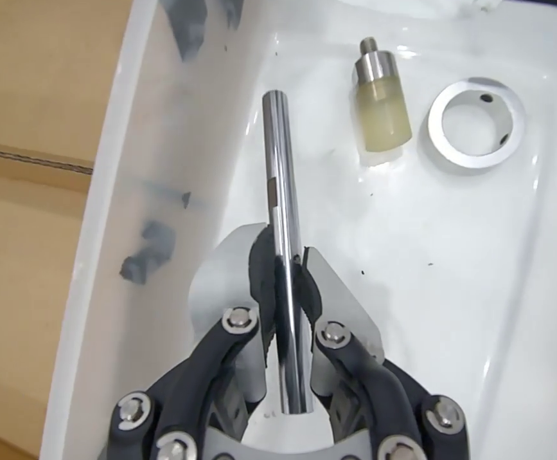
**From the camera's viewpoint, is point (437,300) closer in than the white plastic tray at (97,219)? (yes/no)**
No.

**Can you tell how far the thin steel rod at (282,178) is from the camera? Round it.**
0.13 m.

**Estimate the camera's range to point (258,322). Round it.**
0.09 m.

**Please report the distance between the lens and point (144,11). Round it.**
0.11 m.

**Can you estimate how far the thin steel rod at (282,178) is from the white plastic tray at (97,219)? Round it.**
0.07 m.

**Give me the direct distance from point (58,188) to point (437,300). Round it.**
0.26 m.

